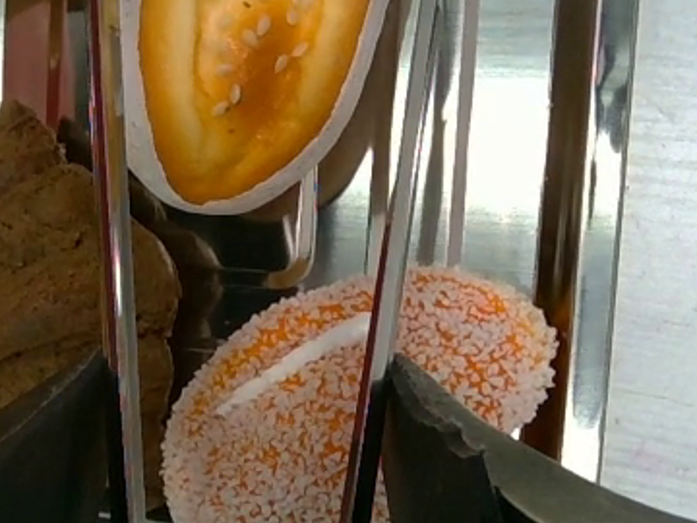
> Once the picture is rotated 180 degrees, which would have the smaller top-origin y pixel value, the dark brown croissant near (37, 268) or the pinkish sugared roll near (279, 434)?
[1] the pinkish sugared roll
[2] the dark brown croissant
[1]
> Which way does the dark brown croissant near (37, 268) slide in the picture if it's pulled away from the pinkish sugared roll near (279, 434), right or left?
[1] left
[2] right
[1]
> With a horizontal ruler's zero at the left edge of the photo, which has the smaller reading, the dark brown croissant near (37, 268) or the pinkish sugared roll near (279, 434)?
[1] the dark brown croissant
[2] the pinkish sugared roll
[1]
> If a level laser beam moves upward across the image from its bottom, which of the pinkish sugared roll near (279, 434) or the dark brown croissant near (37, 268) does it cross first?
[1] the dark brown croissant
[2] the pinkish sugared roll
[2]
